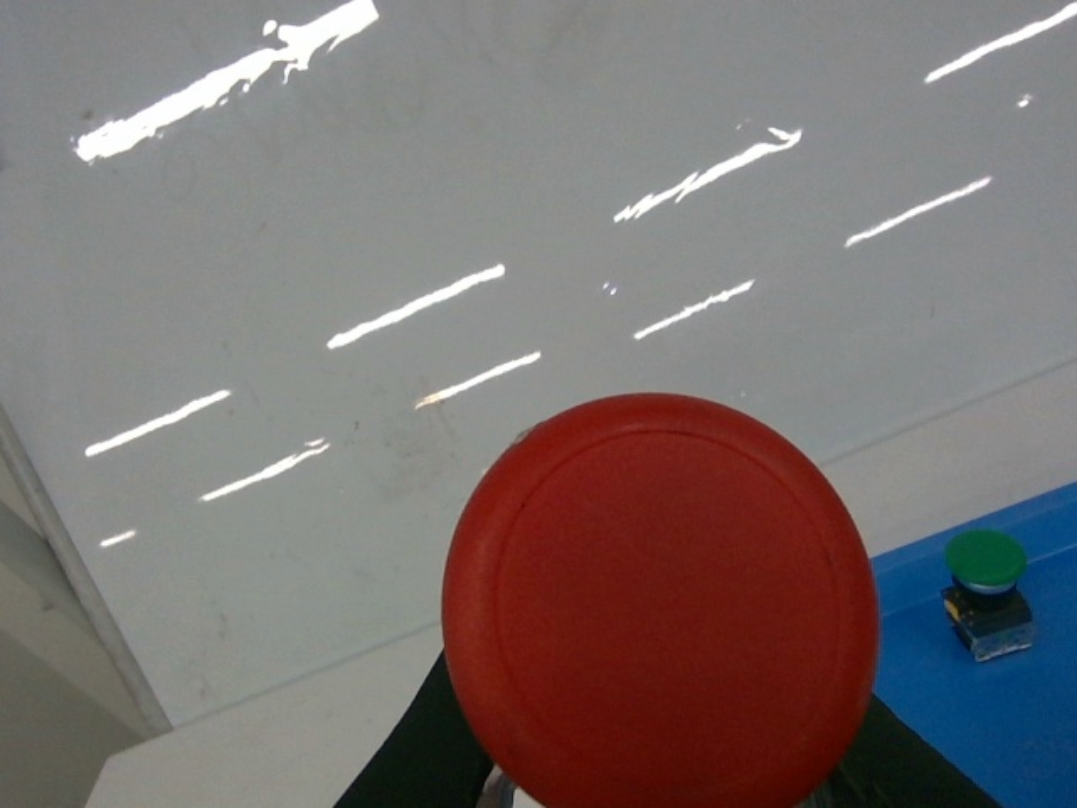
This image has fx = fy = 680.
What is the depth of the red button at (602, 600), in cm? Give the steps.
Actual size: about 3.9 cm
Edges: (443, 600), (877, 600)
Size in pixels = 877 - 443 = 434 px
Depth = focal length * actual size / size in pixels = 680 * 3.9 / 434 = 6.1 cm
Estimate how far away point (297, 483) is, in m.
0.597
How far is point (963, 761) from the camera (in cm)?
35.4
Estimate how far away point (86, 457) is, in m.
0.605
